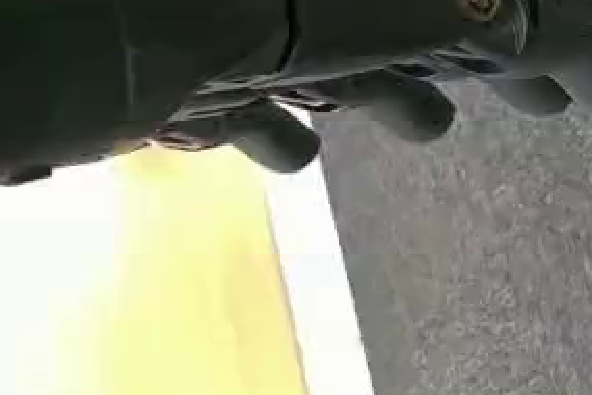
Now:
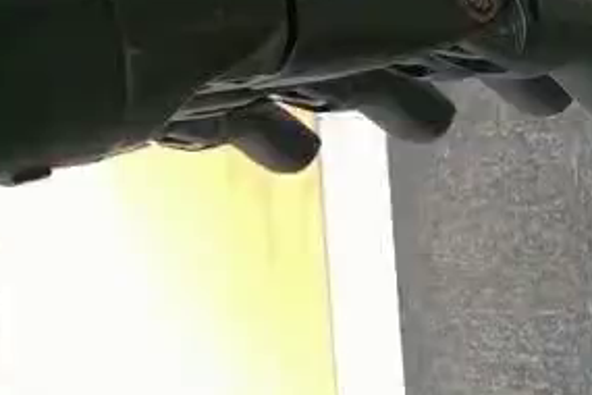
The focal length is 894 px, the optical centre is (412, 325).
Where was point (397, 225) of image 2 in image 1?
out of view
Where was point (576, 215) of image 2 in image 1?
[551, 390]
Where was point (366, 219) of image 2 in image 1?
out of view
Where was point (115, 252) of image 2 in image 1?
out of view
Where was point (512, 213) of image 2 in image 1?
out of view
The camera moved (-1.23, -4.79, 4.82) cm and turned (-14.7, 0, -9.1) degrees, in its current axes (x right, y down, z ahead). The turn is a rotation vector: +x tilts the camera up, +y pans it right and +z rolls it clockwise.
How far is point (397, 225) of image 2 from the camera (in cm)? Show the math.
In image 1: out of view, so can't triangulate
Estimated depth ≈ 160.1 cm
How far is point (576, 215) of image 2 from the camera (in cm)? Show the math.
In image 1: (551, 390)
Lens distortion: small
Corrected for the turn = (551, 390) rotated by (14.7, 0, 9.1) degrees = (559, 181)
Parallax in y = 181 - 215 = -34 px
Pixels from centre = 181 - 325 = -144 px
Depth = (focal length × move down - pixels from centre × move ahead) / parallax = (894 × (-4.79) - (-144) × 4.82) / (-34) = (-4282.26 - (-694.08)) / (-34) = -3588.18 / (-34) = 105.5 cm
